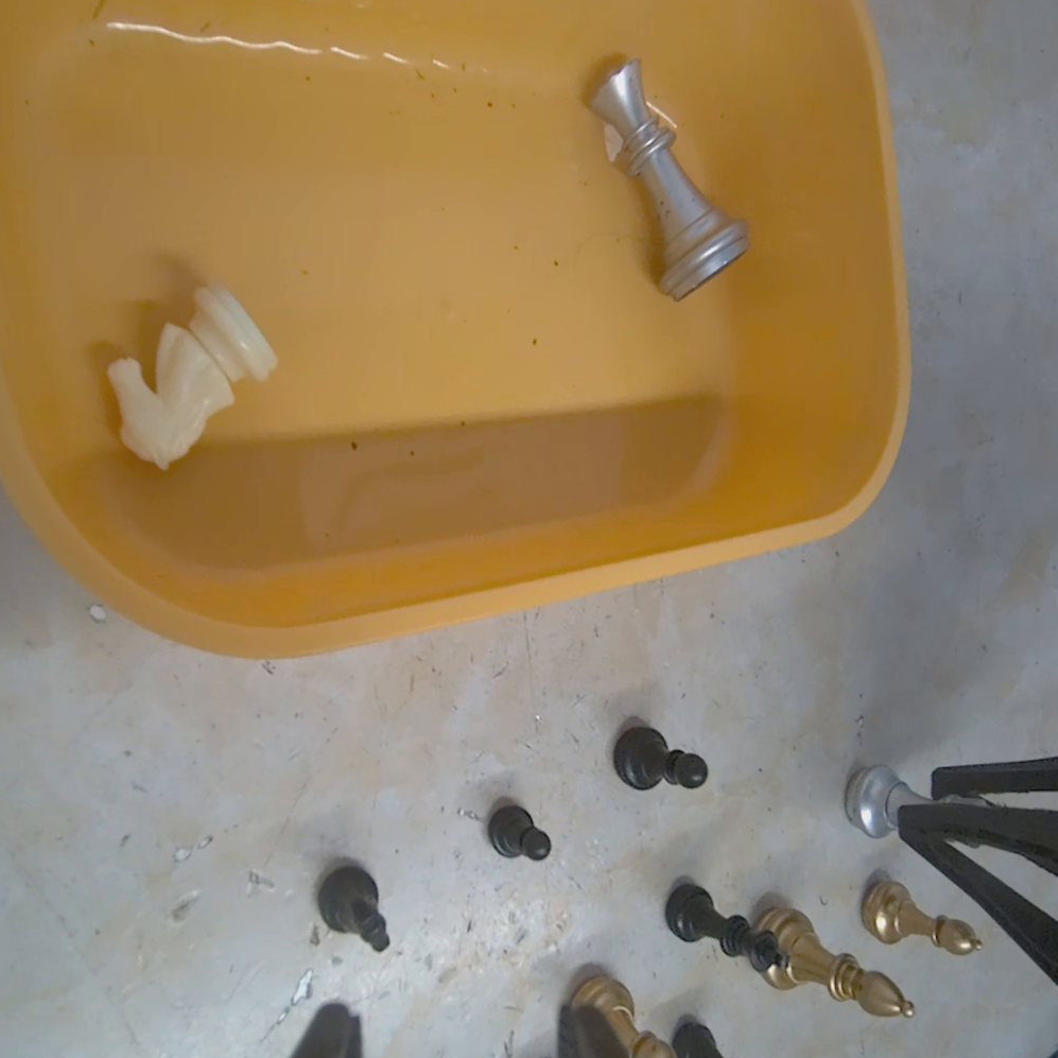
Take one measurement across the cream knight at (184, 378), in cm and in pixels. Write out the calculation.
Physical size ≈ 4.2 cm
Edge pixels: (120, 435), (252, 320)
Size in the image = sqrt((252 - 120)^2 + (435 - 320)^2) = 175 px
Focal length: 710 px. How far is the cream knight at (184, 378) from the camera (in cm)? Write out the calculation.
Depth = focal length * physical size / size in the image = 710 * 4.2 / 175 = 17.0 cm
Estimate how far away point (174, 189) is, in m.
0.18
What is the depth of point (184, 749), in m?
0.19
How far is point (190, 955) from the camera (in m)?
0.19
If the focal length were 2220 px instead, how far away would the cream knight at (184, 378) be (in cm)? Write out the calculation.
Depth = focal length * physical size / size in the image = 2220 * 4.2 / 175 = 53.3 cm
